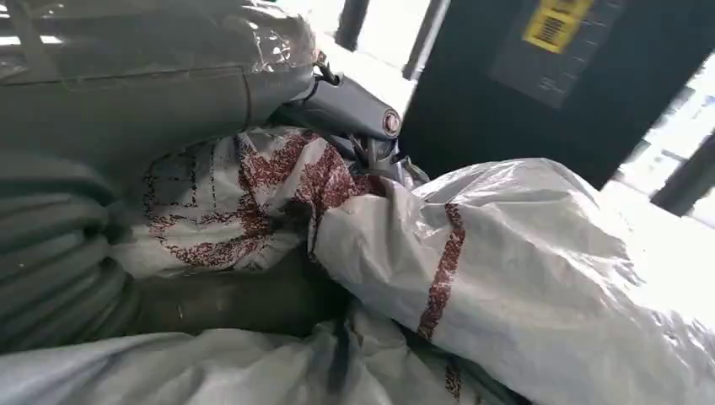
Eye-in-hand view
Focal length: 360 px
Q1. The point at (572, 155): more than 20 centimeters from the lens or not? Yes or no?
A1. Yes

Q2. How far does the point at (588, 155) lie from the point of view of this shot (cm)? A rough figure will do.
A2. Approx. 23 centimeters

Q3. Let me check the distance from the point at (588, 155) to the point at (572, 155). [cm] A rough figure will do.
A3. Approx. 1 centimeter

